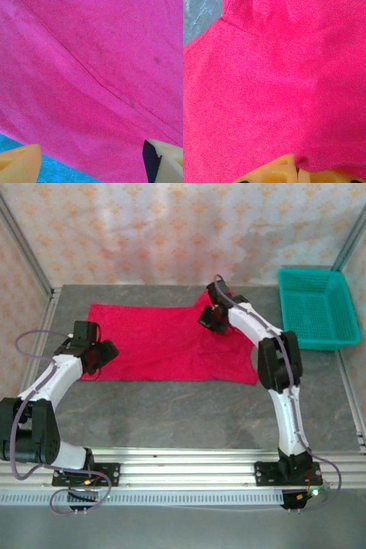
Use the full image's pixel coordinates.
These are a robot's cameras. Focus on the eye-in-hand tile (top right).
Say whether the t-shirt seen at (x=301, y=84) is less than 4 centimeters from the pincer tips. True or false?
Answer:
false
